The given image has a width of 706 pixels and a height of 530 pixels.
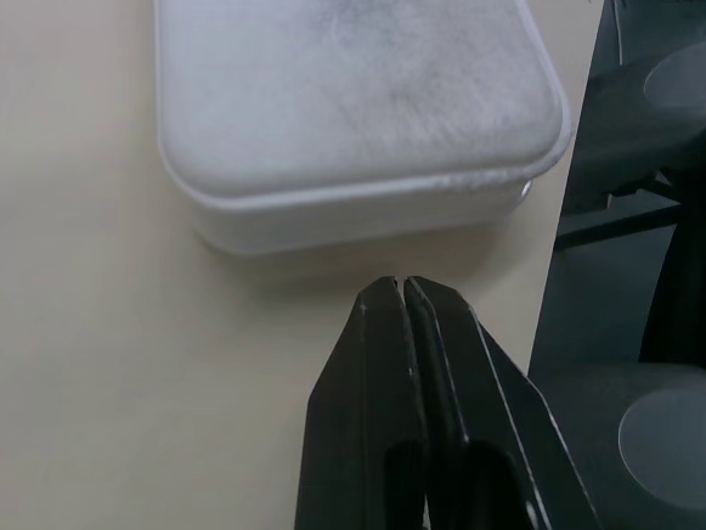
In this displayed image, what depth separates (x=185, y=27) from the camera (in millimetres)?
89

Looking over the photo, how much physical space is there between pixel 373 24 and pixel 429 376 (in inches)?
2.73

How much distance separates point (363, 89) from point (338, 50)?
0.034 feet

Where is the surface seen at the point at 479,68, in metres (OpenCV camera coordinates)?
(0.023, -0.036, 0.087)

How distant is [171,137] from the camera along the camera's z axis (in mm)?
84

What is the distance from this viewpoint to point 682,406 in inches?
9.18

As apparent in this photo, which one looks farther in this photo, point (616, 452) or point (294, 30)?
point (616, 452)

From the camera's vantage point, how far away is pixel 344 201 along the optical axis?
87 millimetres

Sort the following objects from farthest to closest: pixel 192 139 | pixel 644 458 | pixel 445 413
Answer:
pixel 644 458 > pixel 192 139 > pixel 445 413

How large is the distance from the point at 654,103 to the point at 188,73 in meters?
0.313

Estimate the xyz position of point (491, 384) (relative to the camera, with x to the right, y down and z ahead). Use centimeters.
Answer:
(1.8, 1.6, 6.3)

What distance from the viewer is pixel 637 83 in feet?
1.008

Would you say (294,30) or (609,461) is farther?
(609,461)

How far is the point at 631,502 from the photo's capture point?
0.727 feet

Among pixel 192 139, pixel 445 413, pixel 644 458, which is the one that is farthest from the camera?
pixel 644 458

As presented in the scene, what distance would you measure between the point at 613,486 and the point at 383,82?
228 millimetres

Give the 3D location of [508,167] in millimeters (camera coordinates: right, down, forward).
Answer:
(28, -18, 86)

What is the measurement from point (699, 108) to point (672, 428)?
0.631ft

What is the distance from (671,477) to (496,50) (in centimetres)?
22.4

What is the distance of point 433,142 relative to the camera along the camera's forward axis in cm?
8.0

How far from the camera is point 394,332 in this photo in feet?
0.233

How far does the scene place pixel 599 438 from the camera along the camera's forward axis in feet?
0.775
